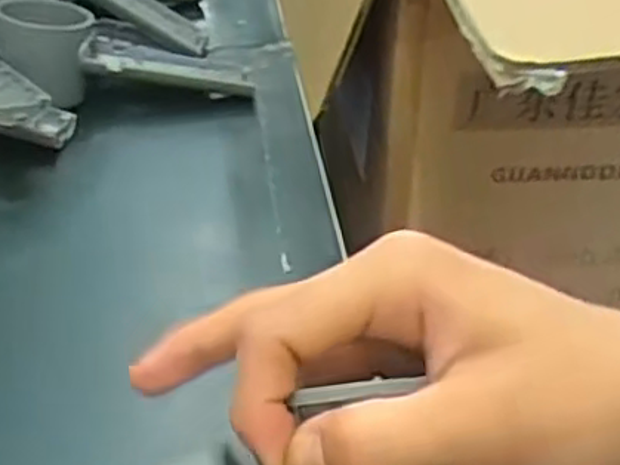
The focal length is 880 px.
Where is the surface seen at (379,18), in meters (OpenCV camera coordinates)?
(0.040, -0.126, 0.535)

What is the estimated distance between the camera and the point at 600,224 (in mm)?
583

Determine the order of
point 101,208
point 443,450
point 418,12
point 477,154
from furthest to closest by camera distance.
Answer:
point 477,154
point 418,12
point 101,208
point 443,450

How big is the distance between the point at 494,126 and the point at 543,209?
7.2 centimetres

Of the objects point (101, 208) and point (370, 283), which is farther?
point (101, 208)

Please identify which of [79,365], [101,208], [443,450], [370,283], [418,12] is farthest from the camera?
[418,12]

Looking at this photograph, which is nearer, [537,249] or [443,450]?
[443,450]

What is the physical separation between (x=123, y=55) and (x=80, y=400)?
0.952ft

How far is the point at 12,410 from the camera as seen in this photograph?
0.322 m

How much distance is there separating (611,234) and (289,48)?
257 mm

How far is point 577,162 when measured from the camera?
21.98 inches

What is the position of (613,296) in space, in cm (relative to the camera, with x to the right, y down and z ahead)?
(20.3, 4.4, 60.6)

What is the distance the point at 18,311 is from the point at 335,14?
357 mm

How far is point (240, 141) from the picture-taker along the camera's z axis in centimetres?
51.0

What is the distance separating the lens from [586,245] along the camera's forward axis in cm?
59.0

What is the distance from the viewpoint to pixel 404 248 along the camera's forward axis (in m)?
0.219

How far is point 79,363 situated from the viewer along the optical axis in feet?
1.159

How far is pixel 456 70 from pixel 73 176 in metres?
0.223

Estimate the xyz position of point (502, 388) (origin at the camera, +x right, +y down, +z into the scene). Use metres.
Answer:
(0.041, 0.034, 0.191)

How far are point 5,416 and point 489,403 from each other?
0.664ft

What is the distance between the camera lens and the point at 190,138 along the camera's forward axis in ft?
1.685

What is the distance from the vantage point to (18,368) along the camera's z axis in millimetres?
341

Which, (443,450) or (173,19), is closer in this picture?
(443,450)
